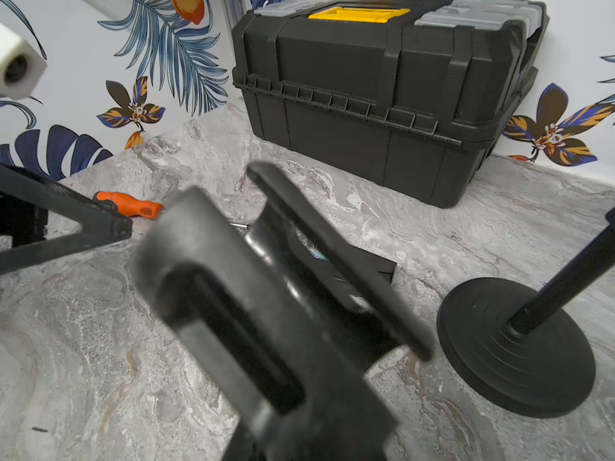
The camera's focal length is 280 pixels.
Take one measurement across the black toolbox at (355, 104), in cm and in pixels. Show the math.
Actual span ~ 40.8 cm
Edges: (245, 104), (518, 104)
Span in the image = 518 - 245 = 273 px
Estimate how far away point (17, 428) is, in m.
0.238
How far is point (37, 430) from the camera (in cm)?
23.5
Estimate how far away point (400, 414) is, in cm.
22.3
